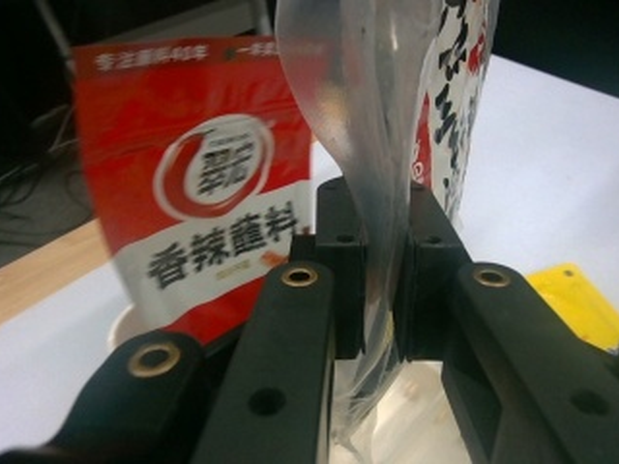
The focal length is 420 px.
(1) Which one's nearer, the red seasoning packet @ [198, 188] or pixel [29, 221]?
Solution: red seasoning packet @ [198, 188]
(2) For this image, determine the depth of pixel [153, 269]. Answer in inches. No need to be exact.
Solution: 10
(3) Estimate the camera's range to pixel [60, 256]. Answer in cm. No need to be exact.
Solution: 46
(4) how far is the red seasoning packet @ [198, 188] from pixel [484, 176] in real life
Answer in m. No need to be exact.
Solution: 0.33
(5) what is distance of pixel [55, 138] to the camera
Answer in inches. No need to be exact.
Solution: 68
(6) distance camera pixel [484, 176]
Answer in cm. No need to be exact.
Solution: 45
